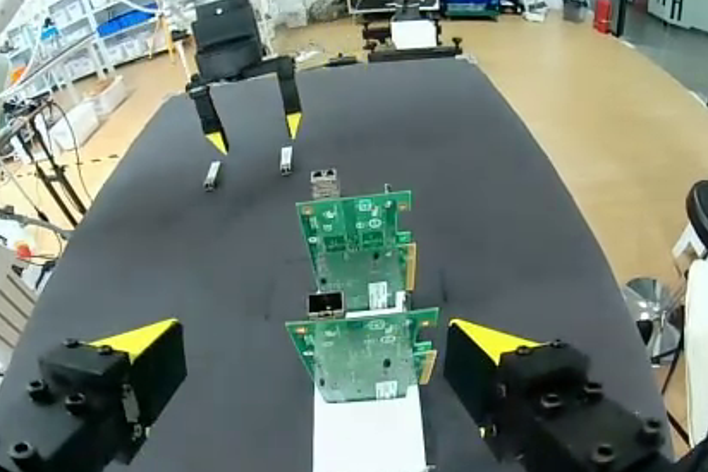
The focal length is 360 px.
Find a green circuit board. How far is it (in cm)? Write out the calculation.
Position in the image: (360, 249)
Edges: (309, 258), (415, 247)
Size in the image = √((415 - 309)² + (258 - 247)²) = 107 px
True size ≈ 6.7 cm
Distance = focal length · true size / size in the image = 360 · 6.7 / 107 = 22.5 cm
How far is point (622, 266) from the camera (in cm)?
103.6
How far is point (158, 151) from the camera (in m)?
0.574
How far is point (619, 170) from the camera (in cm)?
138.8
